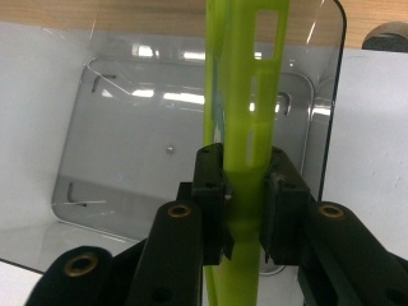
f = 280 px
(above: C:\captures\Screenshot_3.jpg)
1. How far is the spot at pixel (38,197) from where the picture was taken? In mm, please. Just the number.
259
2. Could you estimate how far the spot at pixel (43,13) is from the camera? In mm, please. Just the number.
231
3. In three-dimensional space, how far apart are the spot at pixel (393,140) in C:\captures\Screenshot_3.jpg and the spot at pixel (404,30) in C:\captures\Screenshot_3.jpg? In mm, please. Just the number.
104
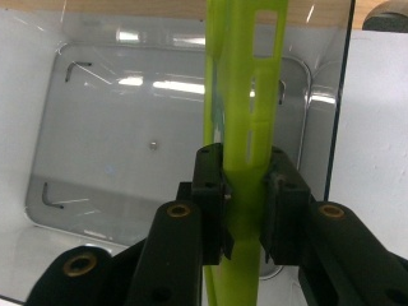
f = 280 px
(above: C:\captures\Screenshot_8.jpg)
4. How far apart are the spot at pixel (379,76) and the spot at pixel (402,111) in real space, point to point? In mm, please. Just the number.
29
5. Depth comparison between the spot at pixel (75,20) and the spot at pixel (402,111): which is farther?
spot at pixel (75,20)
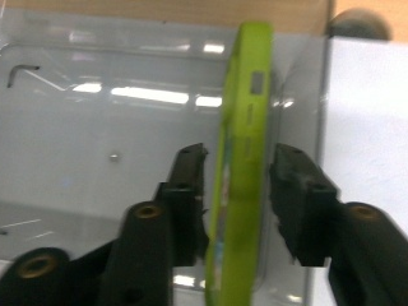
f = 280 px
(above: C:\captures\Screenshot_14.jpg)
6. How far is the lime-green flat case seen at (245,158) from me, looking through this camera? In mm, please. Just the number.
114
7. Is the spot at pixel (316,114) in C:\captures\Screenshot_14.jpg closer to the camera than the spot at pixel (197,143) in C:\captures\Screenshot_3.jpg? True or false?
True
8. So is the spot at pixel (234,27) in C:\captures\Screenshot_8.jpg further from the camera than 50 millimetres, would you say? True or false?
True
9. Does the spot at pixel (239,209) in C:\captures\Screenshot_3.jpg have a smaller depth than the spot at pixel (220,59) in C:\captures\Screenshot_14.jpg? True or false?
True
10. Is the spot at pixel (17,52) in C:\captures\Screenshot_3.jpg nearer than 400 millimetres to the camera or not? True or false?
True
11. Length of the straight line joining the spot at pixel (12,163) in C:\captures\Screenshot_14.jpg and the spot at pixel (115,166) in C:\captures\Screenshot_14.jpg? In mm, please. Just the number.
80
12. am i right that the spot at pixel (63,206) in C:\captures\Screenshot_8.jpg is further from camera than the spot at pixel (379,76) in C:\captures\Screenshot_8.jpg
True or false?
True
